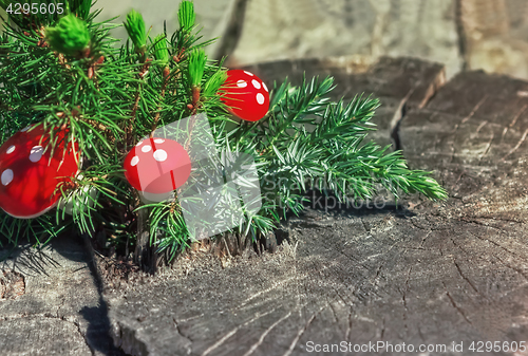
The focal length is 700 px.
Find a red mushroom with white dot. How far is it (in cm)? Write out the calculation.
Position in the image: (157, 166)
Opposite edges: (125, 168), (190, 163)
Size in pixels = sqrt((190 - 125)^2 + (168 - 163)^2) = 65 px
Actual size: about 3.0 cm
Distance from the camera = focal length * actual size / size in pixels = 700 * 3.0 / 65 = 32.3 cm
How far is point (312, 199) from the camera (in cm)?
41.0
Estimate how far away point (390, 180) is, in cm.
36.8
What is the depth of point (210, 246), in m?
0.365
